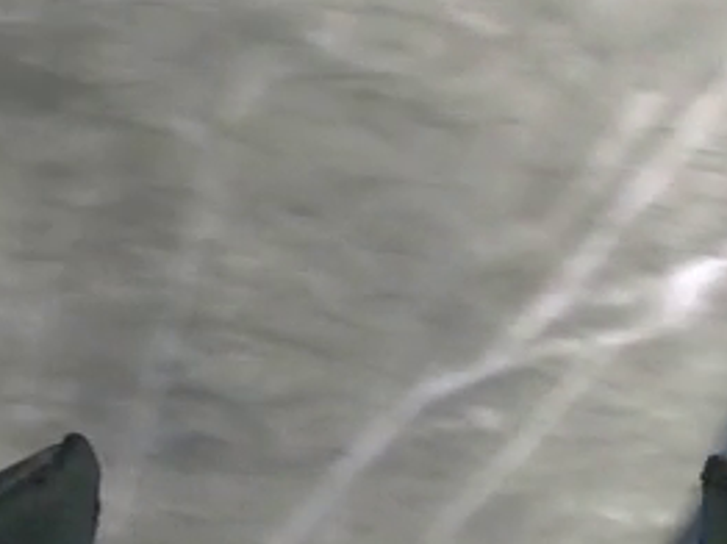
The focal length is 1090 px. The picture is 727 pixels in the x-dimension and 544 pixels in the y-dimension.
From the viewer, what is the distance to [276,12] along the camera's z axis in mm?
195

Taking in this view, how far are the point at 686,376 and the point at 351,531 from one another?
87 millimetres

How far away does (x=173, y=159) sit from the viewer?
0.197 metres

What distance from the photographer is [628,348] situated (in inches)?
9.57

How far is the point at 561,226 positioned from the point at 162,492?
98mm

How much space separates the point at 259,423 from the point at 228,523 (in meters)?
0.023

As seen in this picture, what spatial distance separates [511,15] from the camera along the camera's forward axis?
0.209 metres

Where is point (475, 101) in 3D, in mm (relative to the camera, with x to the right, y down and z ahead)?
(22, -33, 212)

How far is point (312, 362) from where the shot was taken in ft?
0.718

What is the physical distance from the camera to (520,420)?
0.240 m

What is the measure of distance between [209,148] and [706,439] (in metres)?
0.142

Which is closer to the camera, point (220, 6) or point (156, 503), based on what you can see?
point (220, 6)

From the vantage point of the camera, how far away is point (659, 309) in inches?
9.54

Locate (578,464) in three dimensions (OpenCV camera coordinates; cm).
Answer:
(5.1, 4.5, 24.9)

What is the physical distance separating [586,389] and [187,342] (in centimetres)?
9.2

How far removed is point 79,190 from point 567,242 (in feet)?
0.326

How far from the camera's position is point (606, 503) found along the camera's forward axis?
0.840ft

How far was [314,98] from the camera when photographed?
0.202 meters

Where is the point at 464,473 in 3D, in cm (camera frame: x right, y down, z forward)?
(2.3, 4.5, 23.9)
